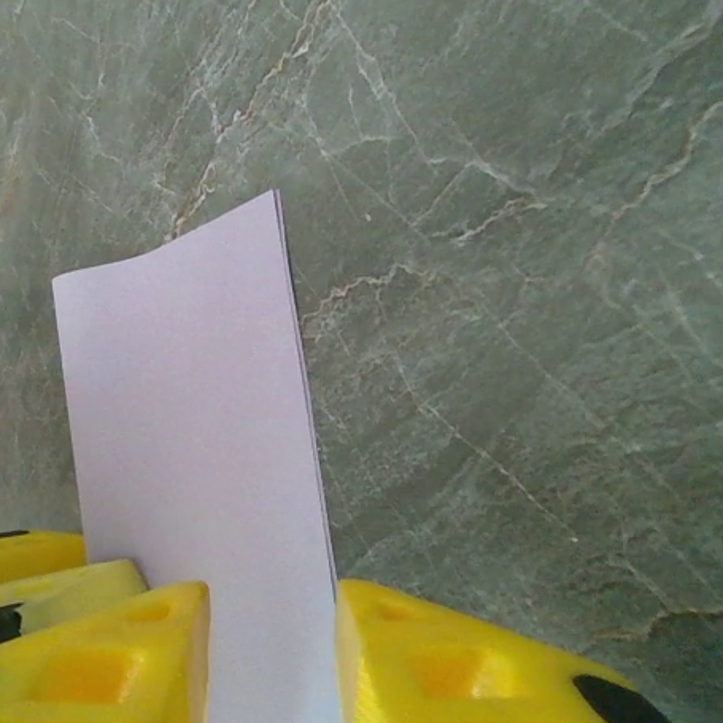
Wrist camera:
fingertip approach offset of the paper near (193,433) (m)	0.07
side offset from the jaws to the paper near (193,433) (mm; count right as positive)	-21
